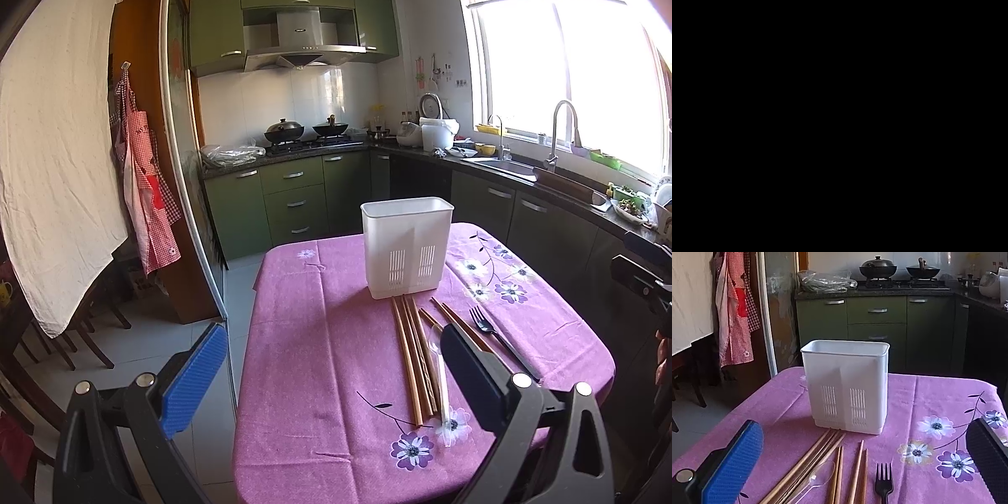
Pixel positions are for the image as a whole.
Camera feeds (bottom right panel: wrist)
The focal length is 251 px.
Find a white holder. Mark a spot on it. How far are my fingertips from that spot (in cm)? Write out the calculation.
Where the fingertips would meet: at (863, 423), depth ~ 12.9 cm
White holder: at (845, 385), depth ~ 41.4 cm
Ahead = object depth - fingertip depth = 41.4 - 12.9 = 28.5 cm
Right of the fingertips ~ -2.7 cm
Down from the fingertips ~ 1.5 cm
Total distance = sqrt(ahead**2 + right**2 + down**2) = sqrt(28.5**2 + (-2.7)**2 + 1.5**2) = 28.7 cm
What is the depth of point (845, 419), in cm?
44.3
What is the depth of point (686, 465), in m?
0.338
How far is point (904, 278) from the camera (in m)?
2.314
